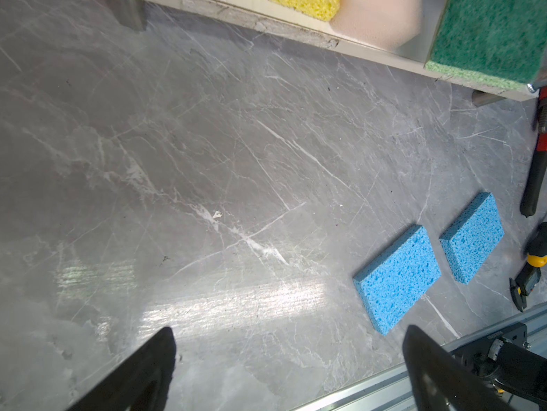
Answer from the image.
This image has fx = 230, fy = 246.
Need the vertical delta between the gripper's pointing axis and the green sponge at (492, 38) in tool coordinates. Tell me briefly.
About 4.4in up.

The blue sponge at (399, 276): how far in front of the fingers, along the direction the hand points? Tell me briefly.
The blue sponge at (399, 276): 6.2in.

For the green sponge at (492, 38), what's the left/right correction for the gripper? Tell me briefly.
Looks like 5.4in right.

What is the lateral distance, with direction, from the gripper tips to the blue sponge at (399, 276)? Tell me briefly.
5.3in right to line up with the blue sponge at (399, 276).

the depth at the green sponge at (492, 38)? Tell me briefly.
Its depth is about 6.3in.

